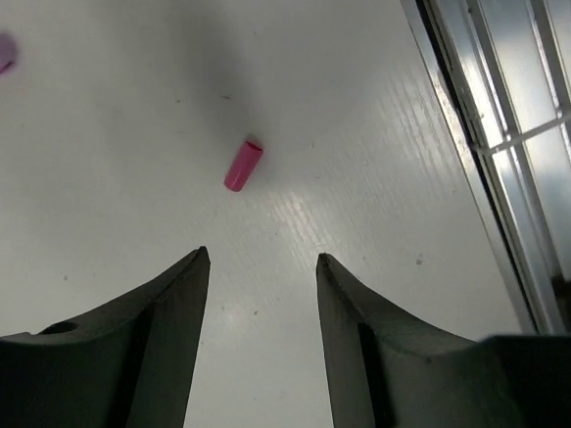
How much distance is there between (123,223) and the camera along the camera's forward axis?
0.854 feet

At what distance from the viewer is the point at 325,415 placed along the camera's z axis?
0.996 feet

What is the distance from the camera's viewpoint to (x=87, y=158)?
0.25m

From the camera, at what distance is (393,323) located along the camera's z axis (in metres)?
0.08

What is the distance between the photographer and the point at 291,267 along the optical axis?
263 millimetres

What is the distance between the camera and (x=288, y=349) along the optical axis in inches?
11.23

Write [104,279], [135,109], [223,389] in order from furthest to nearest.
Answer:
[223,389], [104,279], [135,109]

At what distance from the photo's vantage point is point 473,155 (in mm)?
233

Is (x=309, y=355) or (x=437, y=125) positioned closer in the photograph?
(x=437, y=125)

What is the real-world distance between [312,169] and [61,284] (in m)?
0.20

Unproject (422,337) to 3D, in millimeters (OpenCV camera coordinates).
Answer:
(26, 23, 72)

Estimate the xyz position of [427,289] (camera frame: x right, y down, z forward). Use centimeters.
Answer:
(9.7, 5.2, 26.2)

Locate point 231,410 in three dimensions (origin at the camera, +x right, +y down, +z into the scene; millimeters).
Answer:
(-44, 160, 308)

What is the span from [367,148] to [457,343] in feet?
0.58

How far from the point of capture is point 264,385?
298 millimetres

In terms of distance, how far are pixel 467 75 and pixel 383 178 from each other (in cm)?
7.3

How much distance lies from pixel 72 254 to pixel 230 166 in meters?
0.14

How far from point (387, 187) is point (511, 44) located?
10.1 centimetres

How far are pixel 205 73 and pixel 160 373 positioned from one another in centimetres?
18.2

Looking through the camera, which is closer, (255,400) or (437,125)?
(437,125)

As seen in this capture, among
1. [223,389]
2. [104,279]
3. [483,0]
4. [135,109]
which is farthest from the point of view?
[223,389]

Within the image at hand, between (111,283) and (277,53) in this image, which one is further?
(111,283)

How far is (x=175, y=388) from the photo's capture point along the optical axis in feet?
0.34
